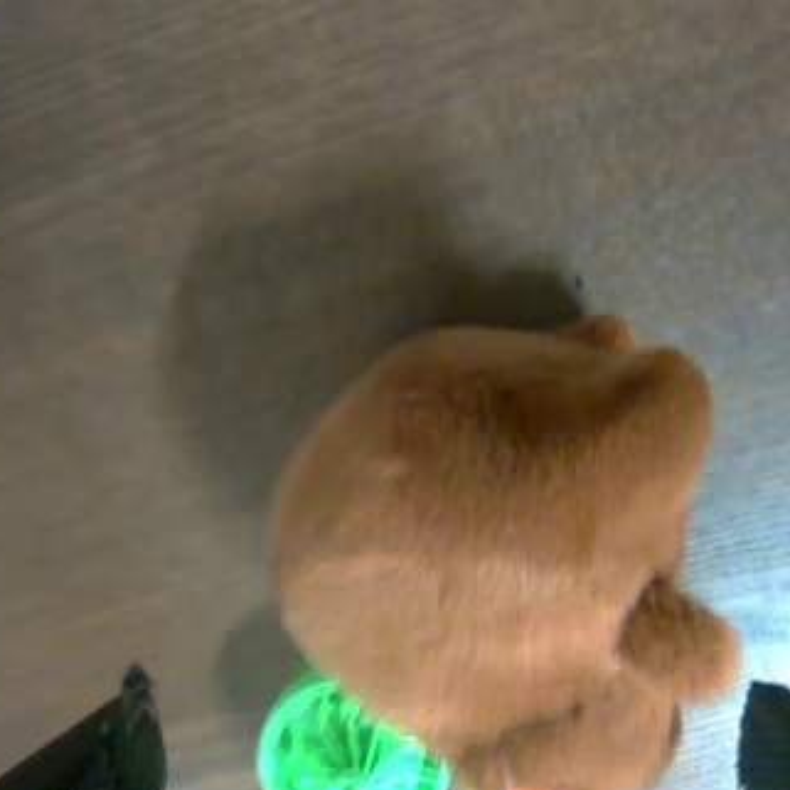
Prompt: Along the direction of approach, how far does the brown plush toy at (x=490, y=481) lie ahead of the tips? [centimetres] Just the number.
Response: 6.0

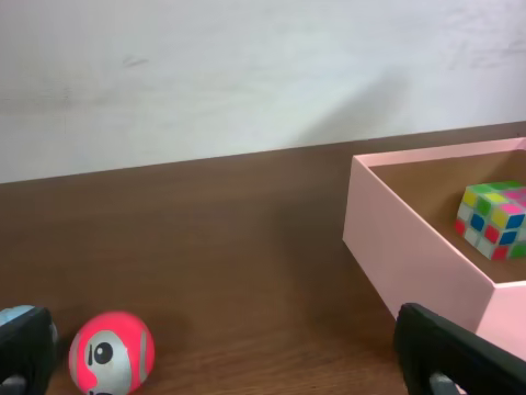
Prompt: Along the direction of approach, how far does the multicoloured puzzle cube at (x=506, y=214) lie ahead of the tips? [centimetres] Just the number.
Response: 20.9

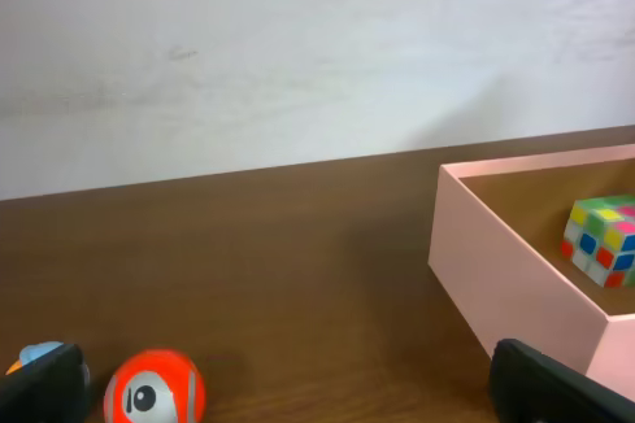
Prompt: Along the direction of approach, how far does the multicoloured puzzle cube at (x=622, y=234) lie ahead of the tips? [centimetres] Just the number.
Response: 20.9

